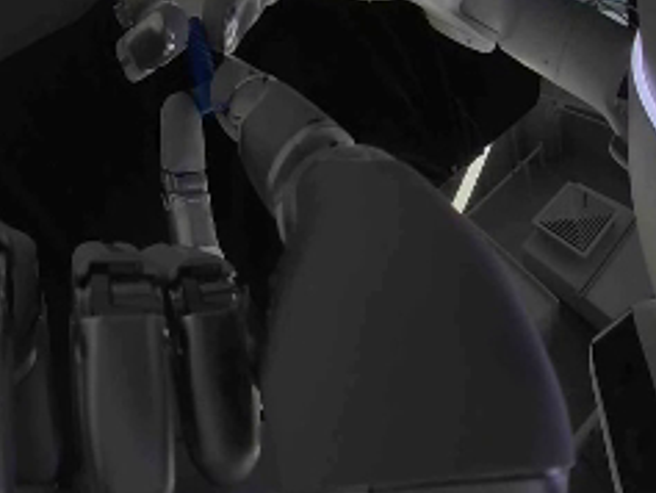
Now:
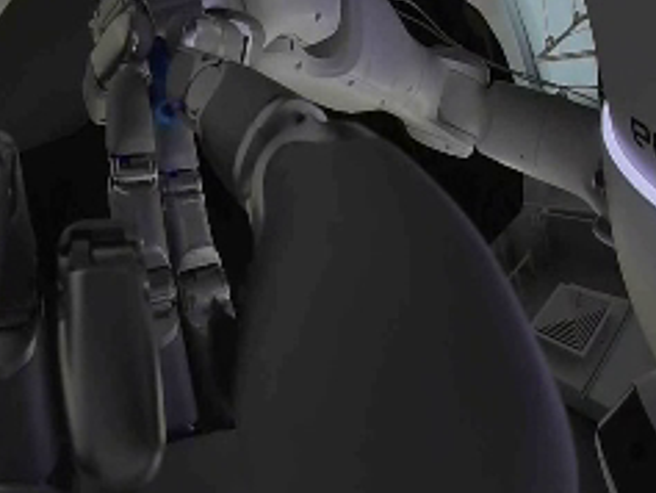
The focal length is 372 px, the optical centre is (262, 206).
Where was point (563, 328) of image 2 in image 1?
[567, 225]
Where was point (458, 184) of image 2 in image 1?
[476, 71]
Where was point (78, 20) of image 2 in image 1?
out of view
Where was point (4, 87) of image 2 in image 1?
out of view
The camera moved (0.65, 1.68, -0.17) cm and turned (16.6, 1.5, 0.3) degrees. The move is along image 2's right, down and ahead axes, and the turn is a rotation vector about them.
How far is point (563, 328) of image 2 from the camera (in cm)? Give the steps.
Same point in image 1: (567, 225)
Lens distortion: too large to triangulate
Depth: about 200.3 cm
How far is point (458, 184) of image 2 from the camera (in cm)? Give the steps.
Same point in image 1: (476, 71)
Lens distortion: too large to triangulate
Depth: about 132.8 cm
